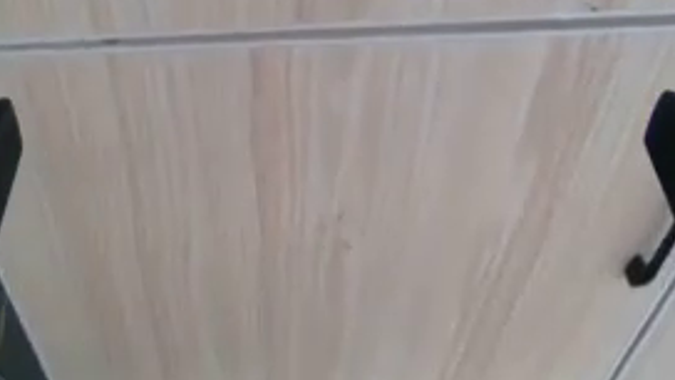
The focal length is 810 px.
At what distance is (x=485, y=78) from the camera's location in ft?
1.447

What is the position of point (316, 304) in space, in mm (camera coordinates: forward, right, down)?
(585, -16, 81)

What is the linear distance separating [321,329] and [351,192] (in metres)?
0.158

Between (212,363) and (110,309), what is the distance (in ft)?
0.340

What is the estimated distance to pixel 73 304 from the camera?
0.550m

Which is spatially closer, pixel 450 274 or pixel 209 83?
pixel 209 83

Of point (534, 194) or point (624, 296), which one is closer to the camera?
point (534, 194)

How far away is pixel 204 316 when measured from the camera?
1.890ft

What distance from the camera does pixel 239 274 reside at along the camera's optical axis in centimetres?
54.8

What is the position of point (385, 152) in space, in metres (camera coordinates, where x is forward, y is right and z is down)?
(0.475, 0.027, -0.022)

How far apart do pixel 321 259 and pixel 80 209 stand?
6.32 inches

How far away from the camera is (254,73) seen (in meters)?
0.421

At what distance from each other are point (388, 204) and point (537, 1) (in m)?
0.157

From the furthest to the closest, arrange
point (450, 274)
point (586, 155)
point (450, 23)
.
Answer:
point (450, 274) > point (586, 155) > point (450, 23)

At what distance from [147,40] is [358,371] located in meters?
0.367

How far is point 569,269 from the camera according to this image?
1.928 ft

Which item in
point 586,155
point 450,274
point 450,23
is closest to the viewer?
point 450,23

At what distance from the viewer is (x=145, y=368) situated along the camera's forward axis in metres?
0.621

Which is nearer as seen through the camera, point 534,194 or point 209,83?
point 209,83

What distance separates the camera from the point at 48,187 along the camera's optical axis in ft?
1.520

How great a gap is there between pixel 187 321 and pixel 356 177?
0.591 ft

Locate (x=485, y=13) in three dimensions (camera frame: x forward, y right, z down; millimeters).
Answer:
(418, 75, -90)

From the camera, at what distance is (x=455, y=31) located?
42.3 centimetres
